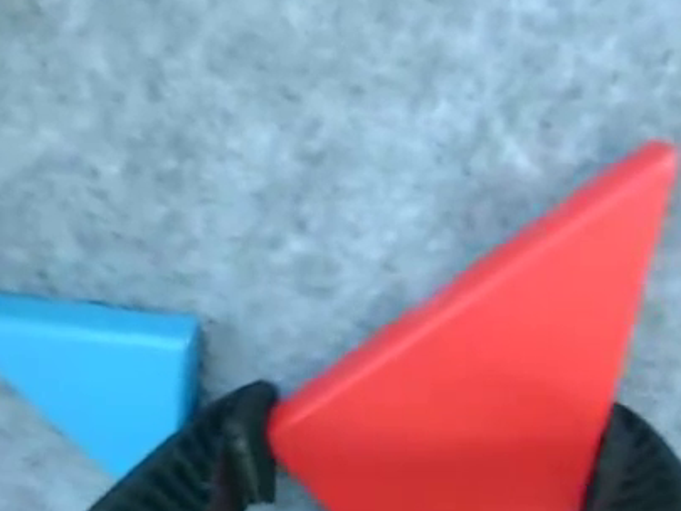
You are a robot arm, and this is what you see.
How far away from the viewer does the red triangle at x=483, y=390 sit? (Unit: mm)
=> About 101 mm.
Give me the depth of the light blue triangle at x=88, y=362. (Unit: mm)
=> About 104 mm.
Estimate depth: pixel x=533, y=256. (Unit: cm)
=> About 9 cm.
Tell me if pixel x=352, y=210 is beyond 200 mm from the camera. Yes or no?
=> No.
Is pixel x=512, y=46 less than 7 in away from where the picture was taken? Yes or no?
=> Yes.
